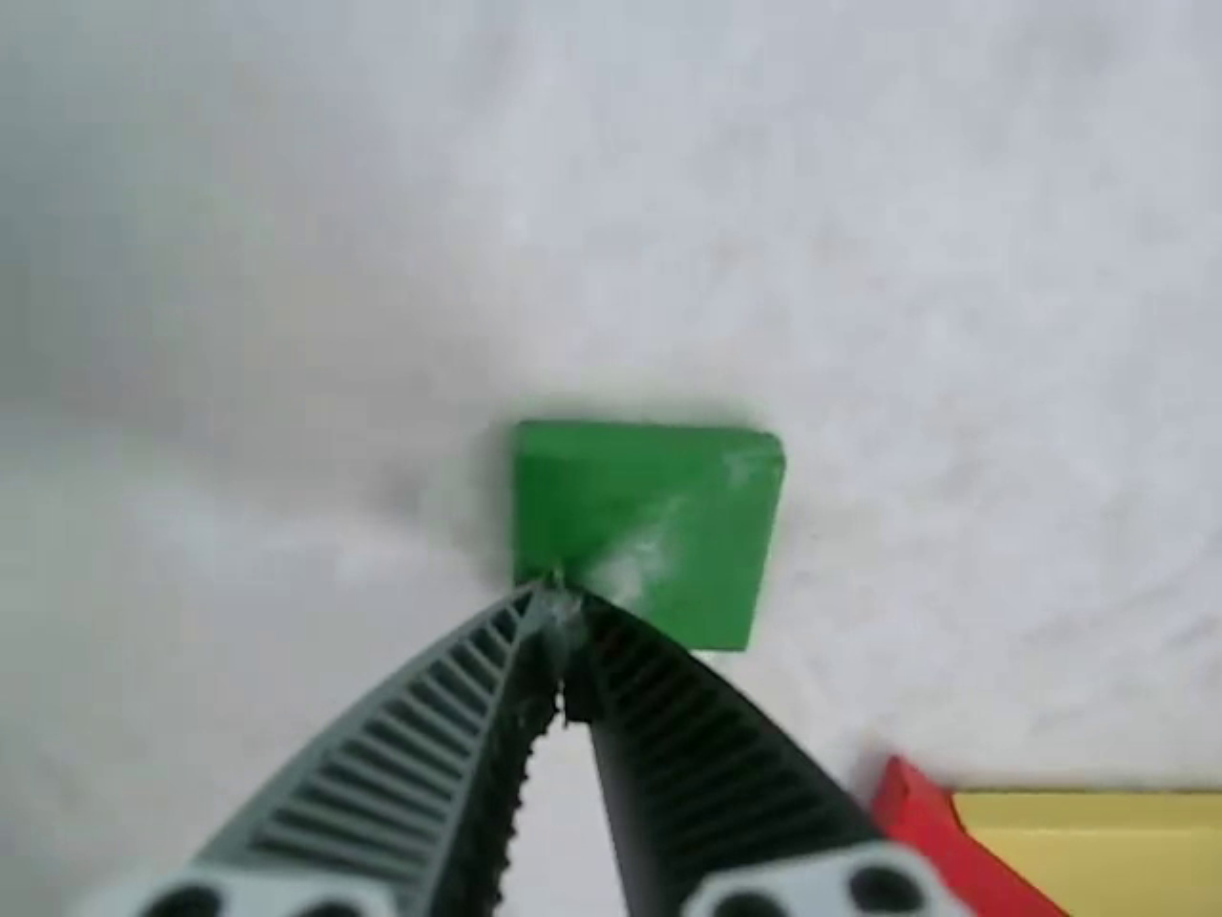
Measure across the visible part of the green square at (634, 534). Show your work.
Physical size ≈ 3.7 cm
Opposite edges: (512, 529), (769, 540)
Size in pixels = sqrt((769 - 512)^2 + (540 - 529)^2) = 257 px
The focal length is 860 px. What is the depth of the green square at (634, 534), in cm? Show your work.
Depth = focal length * physical size / size in pixels = 860 * 3.7 / 257 = 12.4 cm
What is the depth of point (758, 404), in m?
0.118
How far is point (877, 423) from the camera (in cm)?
12.0
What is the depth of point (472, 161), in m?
0.100
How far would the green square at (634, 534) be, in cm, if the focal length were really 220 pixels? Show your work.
Depth = focal length * physical size / size in pixels = 220 * 3.7 / 257 = 3.2 cm
